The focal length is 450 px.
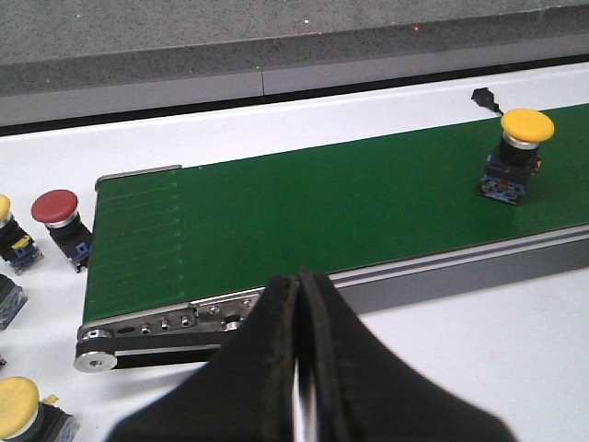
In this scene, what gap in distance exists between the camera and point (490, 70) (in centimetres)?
65.9

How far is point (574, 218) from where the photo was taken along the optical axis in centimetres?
37.8

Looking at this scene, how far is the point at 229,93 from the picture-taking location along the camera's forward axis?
60.5 cm

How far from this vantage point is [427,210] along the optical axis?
388 millimetres

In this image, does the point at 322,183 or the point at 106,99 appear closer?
the point at 322,183

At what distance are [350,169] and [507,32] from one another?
0.347m

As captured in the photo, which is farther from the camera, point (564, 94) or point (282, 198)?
point (564, 94)

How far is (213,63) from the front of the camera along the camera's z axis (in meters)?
0.564

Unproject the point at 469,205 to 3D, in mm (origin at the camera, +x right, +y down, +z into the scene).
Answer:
(150, 4, 391)

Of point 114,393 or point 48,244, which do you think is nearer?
point 114,393

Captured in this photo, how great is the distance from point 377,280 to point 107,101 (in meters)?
0.422

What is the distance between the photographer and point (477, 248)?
0.364 metres

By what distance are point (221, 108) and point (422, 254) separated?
0.370m

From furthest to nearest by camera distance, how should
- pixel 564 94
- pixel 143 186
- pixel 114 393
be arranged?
1. pixel 564 94
2. pixel 143 186
3. pixel 114 393

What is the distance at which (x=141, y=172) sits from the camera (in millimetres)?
428

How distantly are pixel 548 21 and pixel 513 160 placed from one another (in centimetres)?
35.3

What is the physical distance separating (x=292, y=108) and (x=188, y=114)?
0.140m

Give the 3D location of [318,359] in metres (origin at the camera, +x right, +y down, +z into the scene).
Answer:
(0.004, 0.028, 0.080)

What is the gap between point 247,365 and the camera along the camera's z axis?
0.242ft

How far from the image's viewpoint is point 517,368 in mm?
364

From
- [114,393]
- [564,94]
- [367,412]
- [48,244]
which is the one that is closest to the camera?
[367,412]

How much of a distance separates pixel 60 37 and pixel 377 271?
479 mm

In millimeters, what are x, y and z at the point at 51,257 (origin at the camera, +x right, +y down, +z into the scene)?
(-241, 56, 448)
